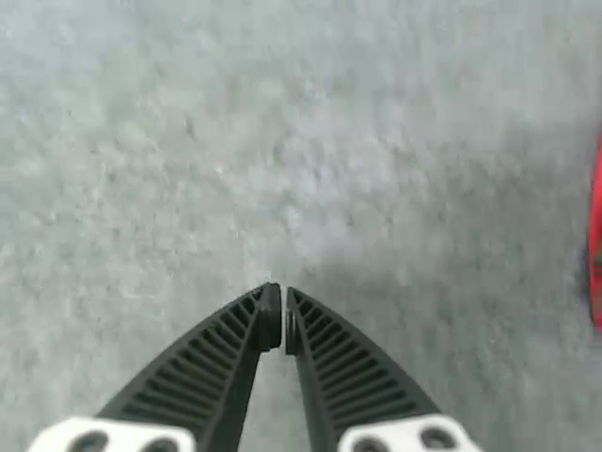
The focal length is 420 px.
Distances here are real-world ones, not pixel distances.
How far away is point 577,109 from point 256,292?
163mm

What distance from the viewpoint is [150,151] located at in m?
0.188

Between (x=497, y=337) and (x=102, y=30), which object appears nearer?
(x=497, y=337)

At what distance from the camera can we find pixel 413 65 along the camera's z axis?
201 millimetres

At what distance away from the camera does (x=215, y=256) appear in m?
0.168

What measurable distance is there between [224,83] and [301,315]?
129mm

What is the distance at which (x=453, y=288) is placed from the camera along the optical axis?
0.524 ft

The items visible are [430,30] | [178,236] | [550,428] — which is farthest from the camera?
[430,30]

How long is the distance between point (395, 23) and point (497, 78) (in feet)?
0.186

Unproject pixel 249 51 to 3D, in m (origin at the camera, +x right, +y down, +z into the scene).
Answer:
(-0.030, -0.086, 0.209)

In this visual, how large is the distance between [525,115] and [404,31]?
7.0cm

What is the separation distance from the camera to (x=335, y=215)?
0.173 m

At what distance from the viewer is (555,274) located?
0.161 m

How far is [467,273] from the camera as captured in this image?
162mm

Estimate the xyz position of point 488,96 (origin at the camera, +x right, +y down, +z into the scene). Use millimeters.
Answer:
(80, -58, 192)

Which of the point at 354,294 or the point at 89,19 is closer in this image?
the point at 354,294

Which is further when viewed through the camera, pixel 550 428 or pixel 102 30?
pixel 102 30

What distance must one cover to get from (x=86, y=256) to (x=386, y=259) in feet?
0.390

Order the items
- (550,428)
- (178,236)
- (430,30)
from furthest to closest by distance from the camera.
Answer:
(430,30) → (178,236) → (550,428)

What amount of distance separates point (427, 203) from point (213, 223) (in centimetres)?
8.8

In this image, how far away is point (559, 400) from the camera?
0.145 metres

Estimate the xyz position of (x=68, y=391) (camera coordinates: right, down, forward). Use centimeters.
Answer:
(-8.6, 5.8, 15.1)

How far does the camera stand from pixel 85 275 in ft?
0.548
